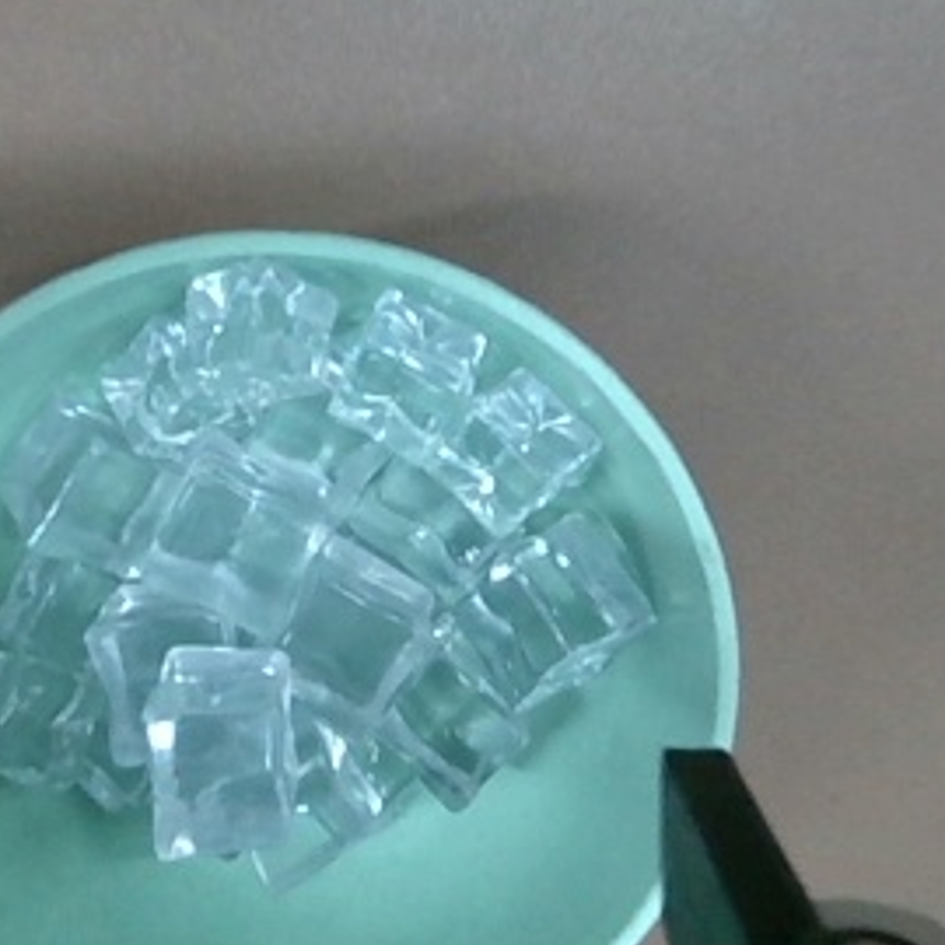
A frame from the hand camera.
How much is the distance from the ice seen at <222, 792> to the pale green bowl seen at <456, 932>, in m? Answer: The ice seen at <222, 792> and the pale green bowl seen at <456, 932> are 0.044 metres apart.
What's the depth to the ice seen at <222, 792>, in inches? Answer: The distance from the camera to the ice seen at <222, 792> is 8.6 inches.
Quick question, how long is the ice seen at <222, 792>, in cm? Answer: The physical length of the ice seen at <222, 792> comes to roughly 3.4 centimetres.
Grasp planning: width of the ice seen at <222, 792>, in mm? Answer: Edge to edge, the ice seen at <222, 792> spans 22 millimetres.
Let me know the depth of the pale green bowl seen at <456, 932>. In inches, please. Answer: From where the picture was taken, the pale green bowl seen at <456, 932> is about 8.5 inches away.
